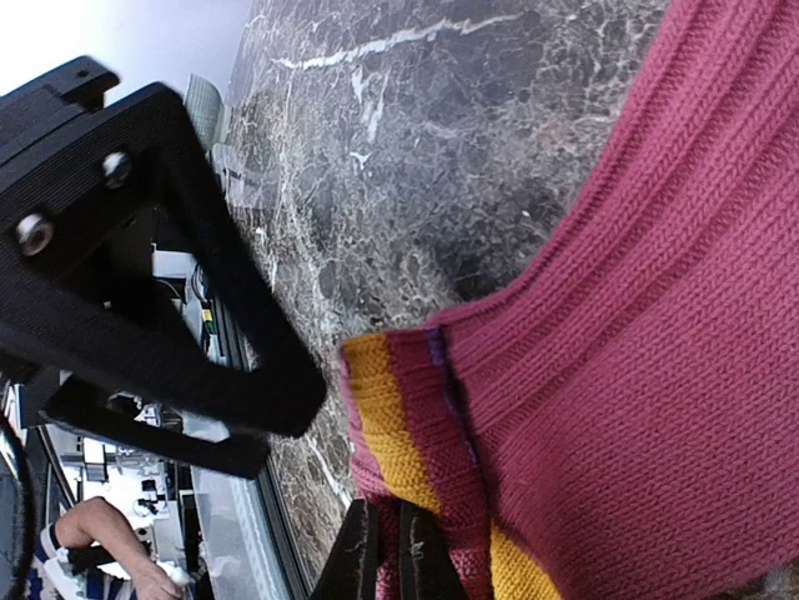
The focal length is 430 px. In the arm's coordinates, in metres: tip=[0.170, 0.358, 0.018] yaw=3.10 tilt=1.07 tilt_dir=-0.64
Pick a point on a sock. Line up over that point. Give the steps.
Sock: pixel (603, 405)
Going straight down, the gripper lands at: (427, 507)
Offset right in the image ≈ 0.047 m
Offset up in the image ≈ 0.032 m
Image right, in the arm's axes = (cos(yaw), sin(yaw)) = (cos(3.10), sin(3.10)) = (-0.999, 0.042)
Image up, in the arm's axes = (-sin(yaw), cos(yaw)) = (-0.042, -0.999)
Move = offset right × image right + offset up × image up = 0.047 × (-0.999, 0.042) + 0.032 × (-0.042, -0.999) = (-0.048, -0.030) m
New position = tip + move = (0.170, 0.358) + (-0.048, -0.030) = (0.122, 0.328) m
Length of the move = √((-0.048)² + (-0.030)²) = 0.057 m
Lined up before the move (within 0.02 m)? 0.057 ≥ 0.02, so no
